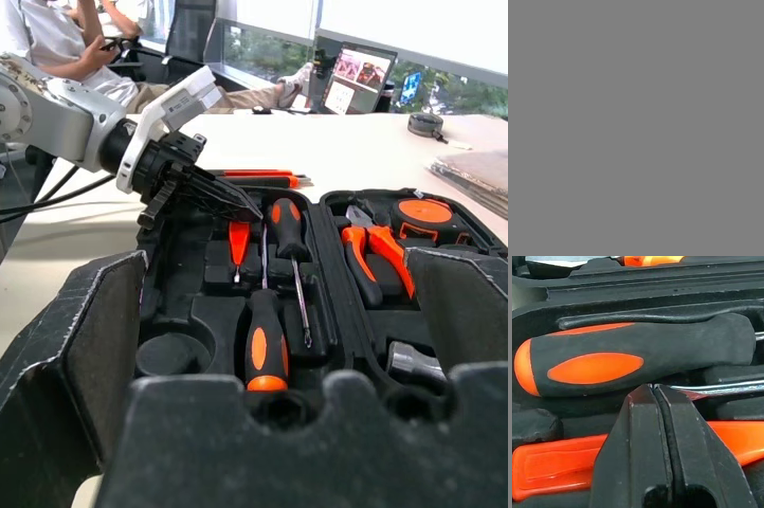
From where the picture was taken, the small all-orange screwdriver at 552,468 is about 0.09 m away.
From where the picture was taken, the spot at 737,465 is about 0.06 m away.
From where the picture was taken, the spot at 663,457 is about 0.06 m away.
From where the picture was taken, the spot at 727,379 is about 0.11 m away.
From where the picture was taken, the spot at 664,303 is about 0.13 m away.
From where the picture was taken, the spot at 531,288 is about 0.12 m away.
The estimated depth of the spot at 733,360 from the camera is 0.12 m.
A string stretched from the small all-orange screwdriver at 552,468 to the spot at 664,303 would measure 0.08 m.
